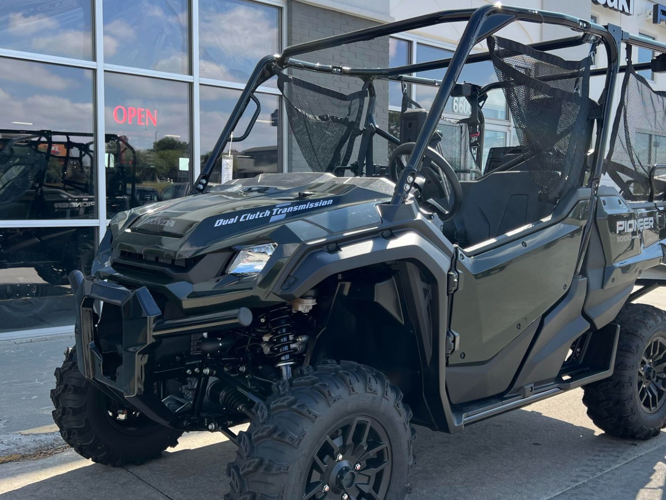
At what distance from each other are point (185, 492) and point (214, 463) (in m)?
0.39

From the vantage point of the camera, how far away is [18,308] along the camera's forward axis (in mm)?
7167

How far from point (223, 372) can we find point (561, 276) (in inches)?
67.5

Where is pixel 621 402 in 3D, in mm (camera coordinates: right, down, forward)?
(1617, 857, 4015)

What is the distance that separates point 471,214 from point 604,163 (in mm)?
789

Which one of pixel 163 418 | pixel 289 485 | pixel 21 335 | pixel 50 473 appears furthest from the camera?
pixel 21 335

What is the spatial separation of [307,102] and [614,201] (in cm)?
189

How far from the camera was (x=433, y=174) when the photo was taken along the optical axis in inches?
143

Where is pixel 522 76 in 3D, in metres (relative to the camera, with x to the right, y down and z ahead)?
(0.89, -0.82, 3.41)

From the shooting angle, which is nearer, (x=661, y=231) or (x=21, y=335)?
(x=661, y=231)

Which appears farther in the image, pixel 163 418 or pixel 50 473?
pixel 50 473

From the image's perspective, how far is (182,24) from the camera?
8.11 metres

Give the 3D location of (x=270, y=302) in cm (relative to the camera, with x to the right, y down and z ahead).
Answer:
(-22, 19, 265)

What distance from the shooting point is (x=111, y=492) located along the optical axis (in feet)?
11.7

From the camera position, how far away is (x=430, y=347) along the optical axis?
2999 millimetres

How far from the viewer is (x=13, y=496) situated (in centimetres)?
360

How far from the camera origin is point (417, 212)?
2.96 m

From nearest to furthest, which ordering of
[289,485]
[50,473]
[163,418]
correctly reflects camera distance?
[289,485] < [163,418] < [50,473]

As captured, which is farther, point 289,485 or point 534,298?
point 534,298

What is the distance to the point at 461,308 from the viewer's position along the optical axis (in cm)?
309

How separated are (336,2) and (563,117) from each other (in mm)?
6040

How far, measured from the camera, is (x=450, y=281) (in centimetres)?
296

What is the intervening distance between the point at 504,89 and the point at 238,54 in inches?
222
